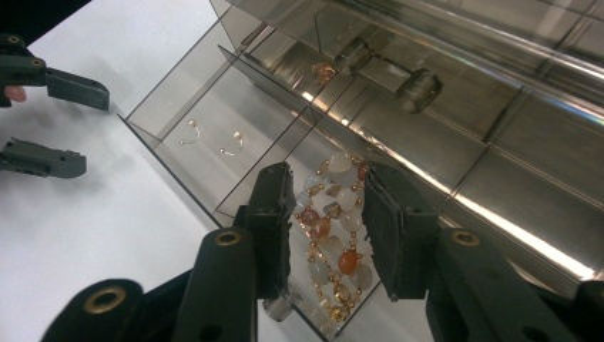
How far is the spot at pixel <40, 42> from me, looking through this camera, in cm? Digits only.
32

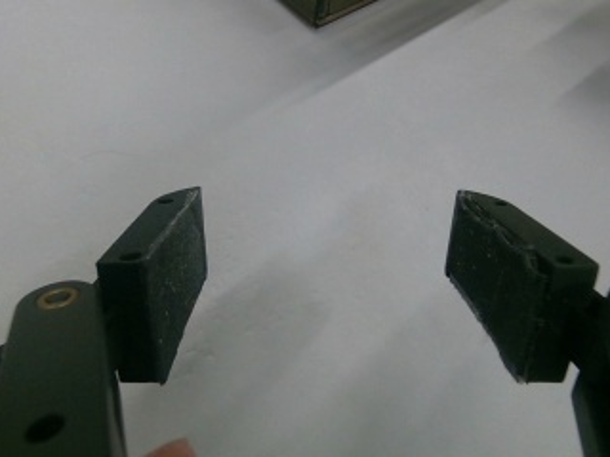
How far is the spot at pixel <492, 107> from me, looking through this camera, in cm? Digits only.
19

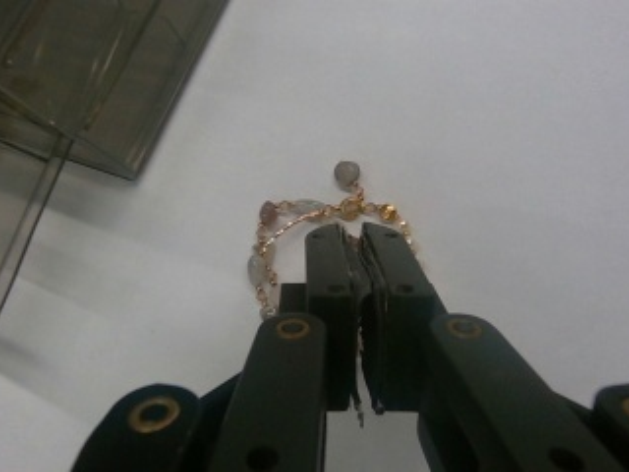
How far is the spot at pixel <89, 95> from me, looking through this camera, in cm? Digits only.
15

